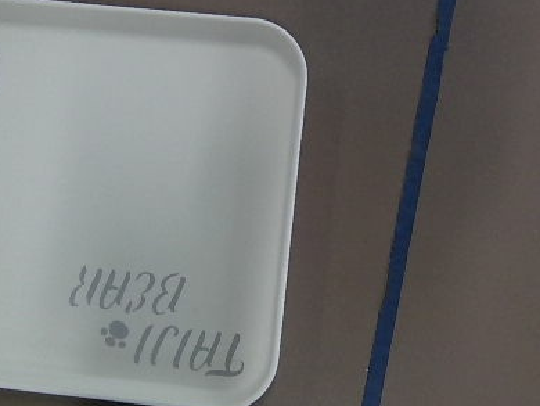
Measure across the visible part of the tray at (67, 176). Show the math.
Real size ≈ 22.5 cm
Opposite edges: (39, 391), (73, 3)
Size in the image = √((73 − 39)² + (391 − 3)²) = 389 px
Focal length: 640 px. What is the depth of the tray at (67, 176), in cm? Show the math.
Distance from the camera = focal length × real size ÷ size in the image = 640 × 22.5 ÷ 389 = 37.0 cm
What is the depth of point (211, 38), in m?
0.372
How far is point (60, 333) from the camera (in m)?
0.370
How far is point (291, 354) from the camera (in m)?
0.366
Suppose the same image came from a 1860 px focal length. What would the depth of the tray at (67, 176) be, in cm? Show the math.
Distance from the camera = focal length × real size ÷ size in the image = 1860 × 22.5 ÷ 389 = 107.6 cm
